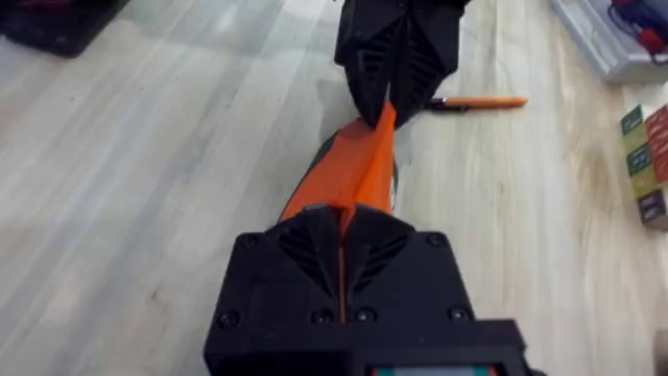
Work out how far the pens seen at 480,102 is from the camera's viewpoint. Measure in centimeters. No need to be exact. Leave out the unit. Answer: 43
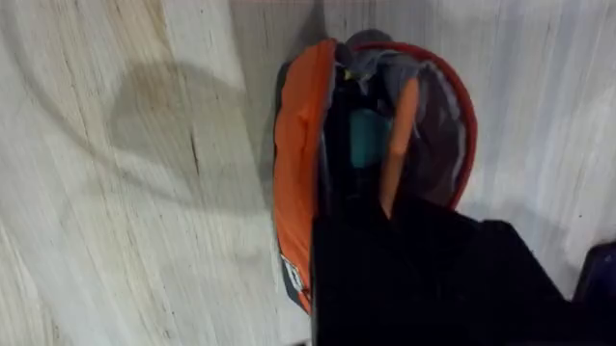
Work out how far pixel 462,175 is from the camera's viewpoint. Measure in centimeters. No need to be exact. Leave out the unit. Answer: 21
